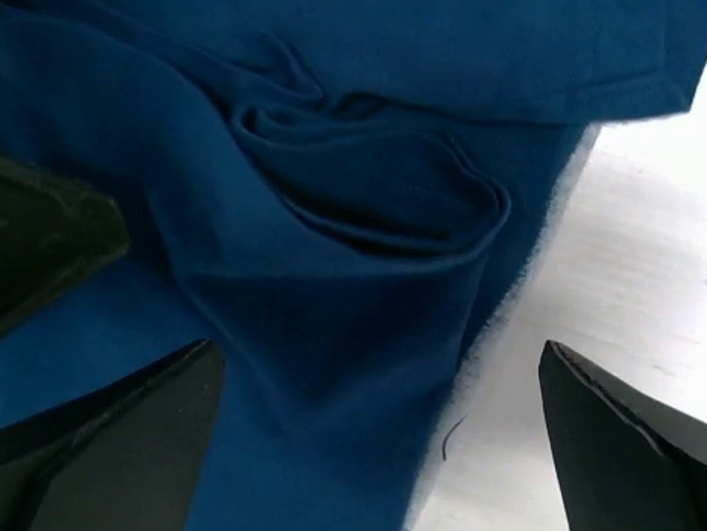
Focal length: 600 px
Which one is more in the foreground, point (x=691, y=483) or point (x=61, y=20)?
point (x=691, y=483)

What distance is there between point (x=688, y=320) and point (x=357, y=258)? Report lengths in centimetres.
11.1 centimetres

Let me know the depth of point (x=604, y=323). Report lengths in centimetres.
19.4 centimetres

Distance of point (x=150, y=37) from the lens? Report lengths in centimetres.
17.9 centimetres

31 centimetres — is point (x=357, y=258) closer than that to the camera? Reply YES or NO.
YES

